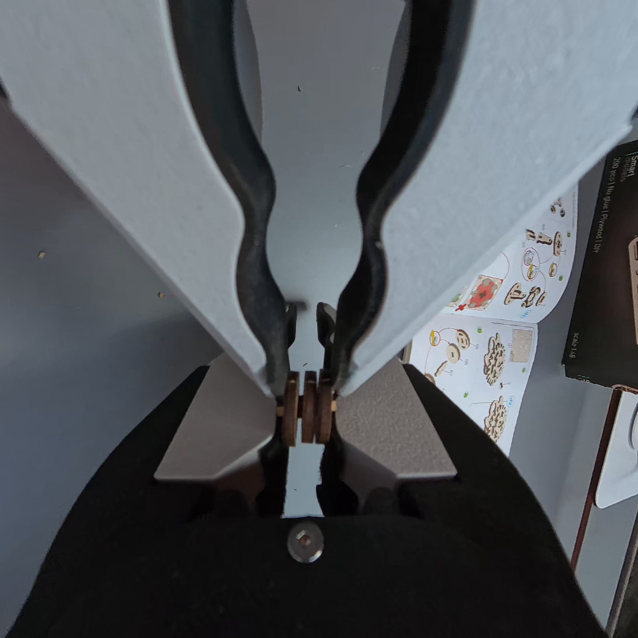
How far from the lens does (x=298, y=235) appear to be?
0.153 metres

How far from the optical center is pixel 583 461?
0.335 metres

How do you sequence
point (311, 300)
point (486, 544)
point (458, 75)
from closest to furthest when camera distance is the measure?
point (458, 75), point (486, 544), point (311, 300)

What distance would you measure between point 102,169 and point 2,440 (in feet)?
0.446

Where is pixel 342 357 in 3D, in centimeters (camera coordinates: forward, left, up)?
(5.9, -0.5, -0.8)

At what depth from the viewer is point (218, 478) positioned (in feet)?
0.201

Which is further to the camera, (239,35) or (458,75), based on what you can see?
(239,35)

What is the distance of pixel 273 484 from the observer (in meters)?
0.159

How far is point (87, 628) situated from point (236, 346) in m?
0.044

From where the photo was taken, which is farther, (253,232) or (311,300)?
(311,300)

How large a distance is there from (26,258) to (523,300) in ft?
0.926

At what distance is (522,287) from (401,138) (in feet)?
0.741

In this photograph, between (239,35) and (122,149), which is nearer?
(122,149)

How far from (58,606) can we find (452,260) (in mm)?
78

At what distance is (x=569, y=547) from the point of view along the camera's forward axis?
0.351 m

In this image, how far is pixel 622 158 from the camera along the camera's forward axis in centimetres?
25.9

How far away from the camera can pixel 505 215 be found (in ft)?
0.125

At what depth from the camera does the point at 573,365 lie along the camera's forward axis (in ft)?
0.906

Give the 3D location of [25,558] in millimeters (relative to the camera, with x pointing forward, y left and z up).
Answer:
(115, 120, -98)

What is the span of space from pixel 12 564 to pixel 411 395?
171 millimetres

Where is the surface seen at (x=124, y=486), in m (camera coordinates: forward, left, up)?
(0.059, 0.040, -0.035)

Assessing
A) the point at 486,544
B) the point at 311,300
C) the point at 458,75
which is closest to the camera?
the point at 458,75

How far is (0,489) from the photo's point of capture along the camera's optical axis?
0.109m
